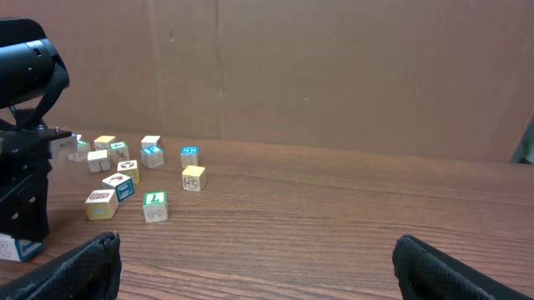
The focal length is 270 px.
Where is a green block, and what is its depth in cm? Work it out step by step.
Location: (154, 207)
Edges: (153, 191), (156, 221)
Apparent size = sqrt((156 - 153)^2 + (221 - 191)^2) = 30 px
Physical size: about 4.2 cm
Distance = focal length * physical size / apparent size = 270 * 4.2 / 30 = 37.8 cm
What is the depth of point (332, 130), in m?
0.612
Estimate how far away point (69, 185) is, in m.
0.448
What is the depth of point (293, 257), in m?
0.331
